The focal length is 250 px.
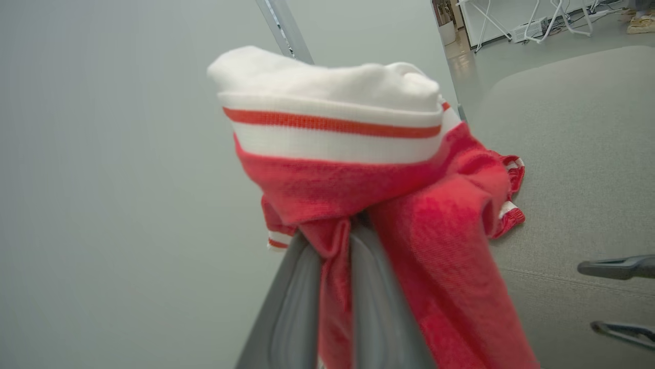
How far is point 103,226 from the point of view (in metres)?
0.36

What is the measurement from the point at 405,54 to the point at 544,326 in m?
0.98

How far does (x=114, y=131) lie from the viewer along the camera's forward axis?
37.1 cm

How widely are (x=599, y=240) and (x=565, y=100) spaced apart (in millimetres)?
536

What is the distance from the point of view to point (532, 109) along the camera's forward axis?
0.72 m

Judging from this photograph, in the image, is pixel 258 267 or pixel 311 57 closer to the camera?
pixel 258 267

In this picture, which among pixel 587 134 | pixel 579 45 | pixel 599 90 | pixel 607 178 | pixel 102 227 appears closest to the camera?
pixel 102 227

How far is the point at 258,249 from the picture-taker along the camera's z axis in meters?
0.55

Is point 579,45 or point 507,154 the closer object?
point 507,154

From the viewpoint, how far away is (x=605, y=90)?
0.63m

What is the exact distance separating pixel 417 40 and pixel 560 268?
1047 millimetres

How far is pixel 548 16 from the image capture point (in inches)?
110.25

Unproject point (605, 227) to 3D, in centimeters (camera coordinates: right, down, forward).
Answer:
(41.6, 7.8, 35.0)

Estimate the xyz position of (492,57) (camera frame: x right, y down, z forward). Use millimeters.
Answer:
(2042, -1474, 3031)

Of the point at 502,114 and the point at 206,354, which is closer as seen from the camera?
the point at 206,354

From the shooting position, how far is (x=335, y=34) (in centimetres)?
73.5

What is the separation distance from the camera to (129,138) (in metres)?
0.39

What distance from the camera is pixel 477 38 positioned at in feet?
11.30

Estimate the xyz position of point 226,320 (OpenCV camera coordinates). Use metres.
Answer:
(-0.204, 0.291, 0.493)

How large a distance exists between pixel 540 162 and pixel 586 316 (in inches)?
12.22

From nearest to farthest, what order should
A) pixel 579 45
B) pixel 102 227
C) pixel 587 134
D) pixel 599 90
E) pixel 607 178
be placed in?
pixel 102 227 → pixel 607 178 → pixel 587 134 → pixel 599 90 → pixel 579 45

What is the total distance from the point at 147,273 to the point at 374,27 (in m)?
0.95

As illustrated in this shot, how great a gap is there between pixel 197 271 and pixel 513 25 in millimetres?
4278
